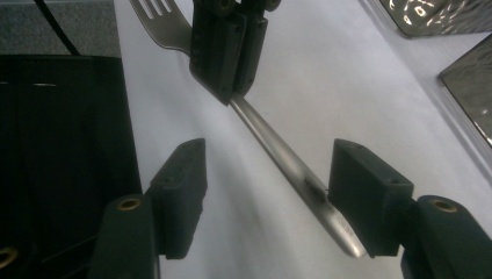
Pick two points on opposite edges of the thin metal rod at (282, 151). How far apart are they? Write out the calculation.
True size: about 8.4 cm
Opposite edges: (239, 95), (361, 255)
Size in pixels = sqrt((361 - 239)^2 + (255 - 95)^2) = 201 px
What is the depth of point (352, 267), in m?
0.145
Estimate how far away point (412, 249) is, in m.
0.064
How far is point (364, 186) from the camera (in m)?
0.076
